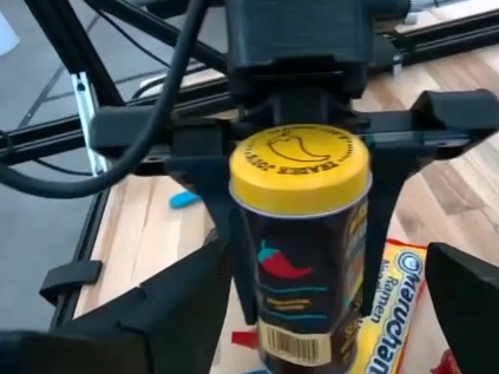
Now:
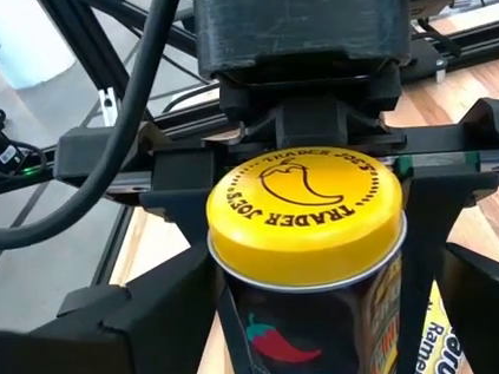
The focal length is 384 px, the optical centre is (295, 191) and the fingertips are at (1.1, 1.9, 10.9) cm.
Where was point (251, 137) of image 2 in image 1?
[250, 117]
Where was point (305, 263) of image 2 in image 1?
[304, 198]
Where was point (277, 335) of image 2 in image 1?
[281, 256]
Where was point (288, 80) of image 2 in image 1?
[283, 74]
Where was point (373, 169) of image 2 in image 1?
[348, 138]
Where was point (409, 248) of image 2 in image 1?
[376, 201]
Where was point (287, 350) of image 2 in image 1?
[287, 268]
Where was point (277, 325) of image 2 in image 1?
[282, 247]
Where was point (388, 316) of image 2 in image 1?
[357, 248]
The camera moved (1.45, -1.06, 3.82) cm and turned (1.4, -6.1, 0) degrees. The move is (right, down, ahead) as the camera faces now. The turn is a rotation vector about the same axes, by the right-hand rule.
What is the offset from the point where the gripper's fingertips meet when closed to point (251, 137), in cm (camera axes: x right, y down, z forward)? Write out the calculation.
Same point in image 1: (250, 117)
Lens distortion: small
Without the rotation = (250, 117) rotated by (-1.4, 6.1, 0) degrees = (291, 127)
Shift in x = 291 - 251 = 40 px
Pixels from centre = 291 - 295 = -4 px
Depth = (focal length · move right - pixels from centre · move ahead) / shift = (384 · 1.45 - (-4) · 3.82) / 40 = (556.8 - (-15.28)) / 40 = 572.08 / 40 = 14.3 cm
Right of the camera = (x - centre x) · depth / focal length = (251 - 295) · 14.3 / 384 = -1.6 cm
Down from the camera = (y - centre y) · depth / focal length = (137 - 191) · 14.3 / 384 = -2.0 cm
Offset = (right, down, depth) - fingertips = (-1.6, -2.0, 14.3) - (1.1, 1.9, 10.9) = (-2.7, -3.9, 3.4) cm
Between the fingers? no
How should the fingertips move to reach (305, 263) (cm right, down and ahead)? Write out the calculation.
Same point in image 1: (304, 198)
Lens distortion: small
Without the rotation = (304, 198) rotated by (-1.4, 6.1, 0) degrees = (345, 207)
Shift in y = 207 - 263 = -56 px
Pixels from centre = 207 - 191 = 16 px
Depth = (focal length · move down - pixels from centre · move ahead) / shift = (384 · (-1.06) - 16 · 3.82) / (-56) = (-407.04 - 61.12) / (-56) = -468.16 / (-56) = 8.4 cm
Right of the camera = (x - centre x) · depth / focal length = (305 - 295) · 8.4 / 384 = 0.2 cm
Down from the camera = (y - centre y) · depth / focal length = (263 - 191) · 8.4 / 384 = 1.6 cm
Offset = (right, down, depth) - fingertips = (0.2, 1.6, 8.4) - (1.1, 1.9, 10.9) = (-0.9, -0.3, -2.5) cm
Between the fingers? maybe
